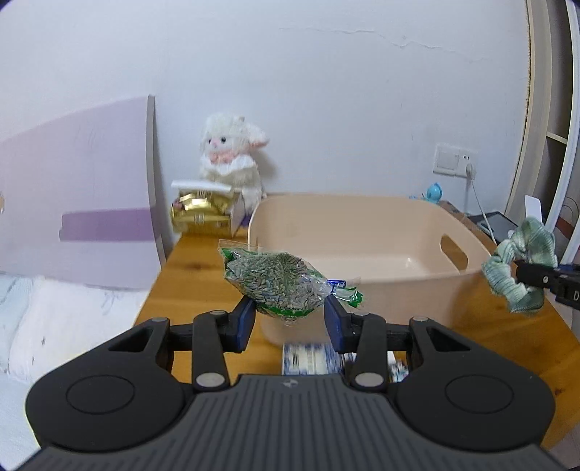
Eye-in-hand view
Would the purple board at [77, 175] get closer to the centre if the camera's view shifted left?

yes

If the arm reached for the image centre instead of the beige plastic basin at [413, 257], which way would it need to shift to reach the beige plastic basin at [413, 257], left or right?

right

